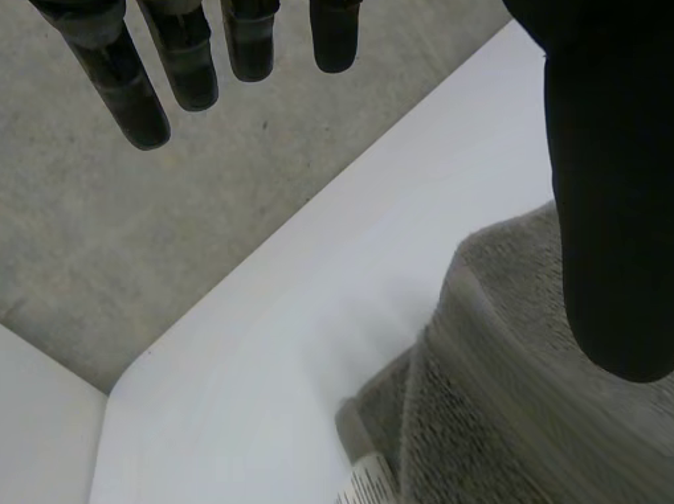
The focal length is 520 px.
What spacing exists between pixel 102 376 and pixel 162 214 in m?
0.213

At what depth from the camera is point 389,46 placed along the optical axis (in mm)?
610

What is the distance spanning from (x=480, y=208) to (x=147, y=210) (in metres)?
0.381

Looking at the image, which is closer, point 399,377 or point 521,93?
point 399,377

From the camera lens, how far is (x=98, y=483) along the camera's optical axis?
46.8cm

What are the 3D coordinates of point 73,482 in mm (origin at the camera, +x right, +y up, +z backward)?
(-234, -205, -460)

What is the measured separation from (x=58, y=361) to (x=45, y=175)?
219mm

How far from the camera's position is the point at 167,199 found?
591mm

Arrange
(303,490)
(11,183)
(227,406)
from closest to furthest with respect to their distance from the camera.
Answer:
(303,490)
(227,406)
(11,183)

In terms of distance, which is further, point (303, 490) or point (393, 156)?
point (393, 156)

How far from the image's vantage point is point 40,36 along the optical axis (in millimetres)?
511

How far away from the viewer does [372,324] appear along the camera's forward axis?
35.8cm

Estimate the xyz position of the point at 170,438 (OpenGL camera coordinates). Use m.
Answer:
(-0.141, -0.158, -0.439)

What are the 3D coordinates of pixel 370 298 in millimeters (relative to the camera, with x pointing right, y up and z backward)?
(25, -34, -383)

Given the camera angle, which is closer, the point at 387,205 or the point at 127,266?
the point at 387,205

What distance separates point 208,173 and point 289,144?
0.321ft

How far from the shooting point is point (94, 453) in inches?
20.25

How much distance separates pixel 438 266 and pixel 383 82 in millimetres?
338

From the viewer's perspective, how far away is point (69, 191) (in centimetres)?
56.0

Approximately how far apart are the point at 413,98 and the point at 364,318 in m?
0.362

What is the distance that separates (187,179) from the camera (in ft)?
1.938

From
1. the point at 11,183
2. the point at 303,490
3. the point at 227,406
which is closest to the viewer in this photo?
the point at 303,490

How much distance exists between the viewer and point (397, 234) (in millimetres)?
427
